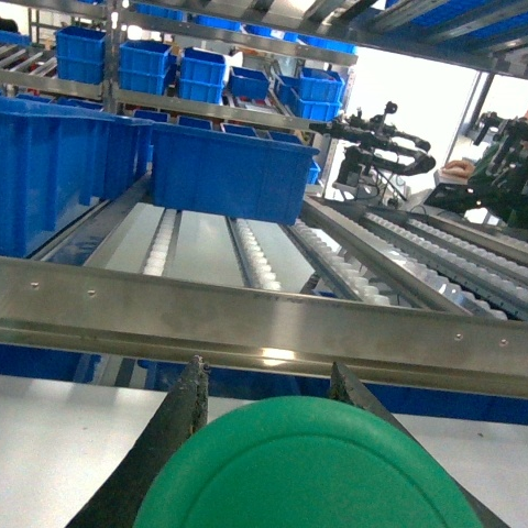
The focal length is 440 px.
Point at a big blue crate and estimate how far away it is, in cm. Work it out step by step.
Location: (250, 176)
Edge pixels: (154, 164), (304, 185)
Span in pixels = √((304 − 154)² + (185 − 164)²) = 151 px
Physical span ≈ 30.9 cm
Distance from the camera = focal length × physical span ÷ span in pixels = 440 × 30.9 ÷ 151 = 90.0 cm
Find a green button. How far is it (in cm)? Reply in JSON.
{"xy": [303, 462], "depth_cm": 5.9}
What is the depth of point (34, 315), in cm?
44.6
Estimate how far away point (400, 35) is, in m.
1.16
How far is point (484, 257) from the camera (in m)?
1.06
